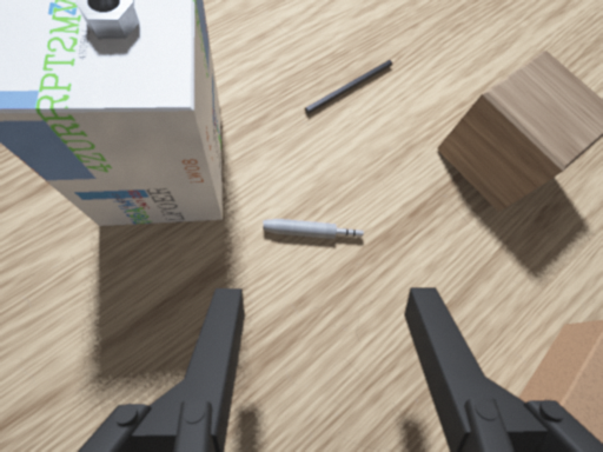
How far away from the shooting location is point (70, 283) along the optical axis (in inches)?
6.25

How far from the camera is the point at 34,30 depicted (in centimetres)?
10.2

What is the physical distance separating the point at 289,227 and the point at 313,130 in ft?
0.202

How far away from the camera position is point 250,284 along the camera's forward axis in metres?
0.167

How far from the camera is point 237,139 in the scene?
0.631 feet

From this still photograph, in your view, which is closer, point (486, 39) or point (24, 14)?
point (24, 14)

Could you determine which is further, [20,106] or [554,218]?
[554,218]

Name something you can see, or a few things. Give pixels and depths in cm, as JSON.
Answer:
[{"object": "box", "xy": [114, 110], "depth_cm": 9.6}, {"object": "nut", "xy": [111, 21], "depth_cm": 9.8}, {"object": "cube", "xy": [524, 131], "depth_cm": 15.5}, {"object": "plug", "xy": [307, 228], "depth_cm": 17.1}]

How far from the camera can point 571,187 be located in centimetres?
20.4

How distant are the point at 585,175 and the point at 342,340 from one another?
0.170 metres

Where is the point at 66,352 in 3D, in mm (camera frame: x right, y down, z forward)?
(-96, 52, 149)

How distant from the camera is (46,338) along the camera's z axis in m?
0.150

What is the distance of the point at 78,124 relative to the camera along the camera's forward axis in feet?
0.328

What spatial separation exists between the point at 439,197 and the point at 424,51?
3.95 inches

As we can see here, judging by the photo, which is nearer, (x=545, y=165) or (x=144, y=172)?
(x=144, y=172)

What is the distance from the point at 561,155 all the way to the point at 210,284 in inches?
6.27

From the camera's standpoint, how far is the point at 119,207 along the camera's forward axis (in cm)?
15.2

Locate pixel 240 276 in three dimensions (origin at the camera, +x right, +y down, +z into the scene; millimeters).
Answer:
(-28, 23, 168)
